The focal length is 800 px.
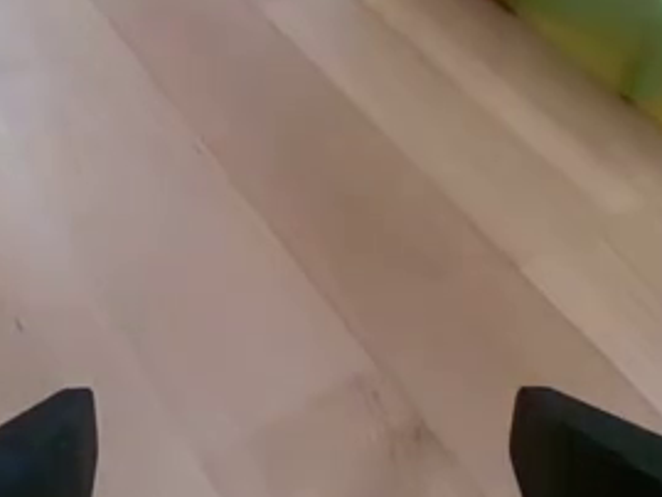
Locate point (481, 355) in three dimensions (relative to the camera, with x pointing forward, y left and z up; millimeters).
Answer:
(192, -35, -25)

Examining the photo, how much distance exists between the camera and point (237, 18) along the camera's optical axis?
0.890ft

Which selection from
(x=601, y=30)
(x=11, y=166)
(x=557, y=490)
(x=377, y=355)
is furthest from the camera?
(x=601, y=30)

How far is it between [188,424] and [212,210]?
6.5cm

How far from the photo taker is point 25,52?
25.2 centimetres

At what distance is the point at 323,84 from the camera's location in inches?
9.91

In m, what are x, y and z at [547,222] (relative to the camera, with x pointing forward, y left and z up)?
(0.222, -0.057, 0.007)

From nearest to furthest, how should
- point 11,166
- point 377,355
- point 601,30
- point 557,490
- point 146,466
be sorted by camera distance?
point 557,490 → point 146,466 → point 377,355 → point 11,166 → point 601,30

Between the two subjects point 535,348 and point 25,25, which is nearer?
point 535,348

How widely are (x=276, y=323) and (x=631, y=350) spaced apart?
3.31 inches

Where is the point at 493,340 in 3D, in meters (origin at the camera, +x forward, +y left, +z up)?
(0.196, -0.038, -0.022)

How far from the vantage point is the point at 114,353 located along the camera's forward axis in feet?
0.600

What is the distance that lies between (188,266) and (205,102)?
0.211 feet

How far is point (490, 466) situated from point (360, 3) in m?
0.171

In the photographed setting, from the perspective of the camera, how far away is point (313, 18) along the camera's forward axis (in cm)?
27.4

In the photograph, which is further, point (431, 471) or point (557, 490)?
point (431, 471)

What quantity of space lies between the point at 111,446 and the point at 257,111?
11.5 cm

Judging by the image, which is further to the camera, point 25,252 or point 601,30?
point 601,30

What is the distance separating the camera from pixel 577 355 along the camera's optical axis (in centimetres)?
19.5

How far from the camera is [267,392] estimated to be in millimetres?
180

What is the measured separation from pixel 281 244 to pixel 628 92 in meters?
0.120

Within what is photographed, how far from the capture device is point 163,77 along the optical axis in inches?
9.79

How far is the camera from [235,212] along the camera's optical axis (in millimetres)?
215
